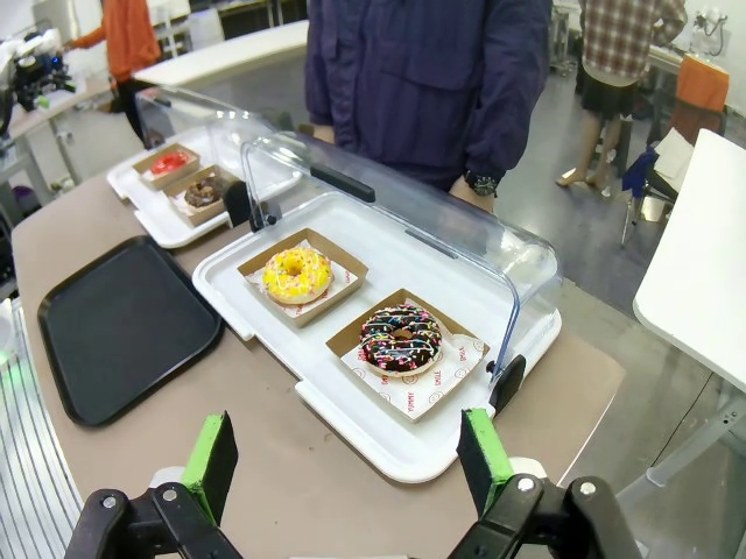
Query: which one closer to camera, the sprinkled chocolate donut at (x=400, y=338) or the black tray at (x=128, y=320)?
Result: sprinkled chocolate donut
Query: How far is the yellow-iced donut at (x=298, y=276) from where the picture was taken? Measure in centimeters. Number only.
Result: 55.5
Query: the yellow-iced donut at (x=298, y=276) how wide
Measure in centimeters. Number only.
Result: 9.4
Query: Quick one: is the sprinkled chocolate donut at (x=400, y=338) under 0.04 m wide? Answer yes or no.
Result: No.
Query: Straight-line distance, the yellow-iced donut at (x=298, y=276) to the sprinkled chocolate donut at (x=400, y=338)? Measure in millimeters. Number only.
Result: 171
